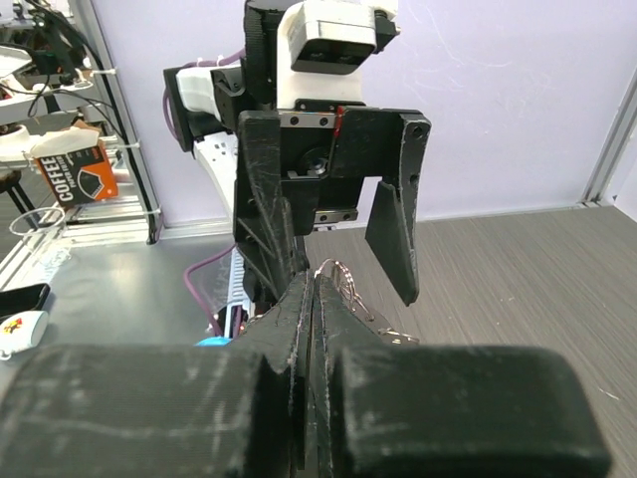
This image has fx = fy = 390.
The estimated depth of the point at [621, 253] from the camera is seventy-three centimetres.
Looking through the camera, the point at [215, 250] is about seventy-eight centimetres away.
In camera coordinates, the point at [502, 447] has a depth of three centimetres.
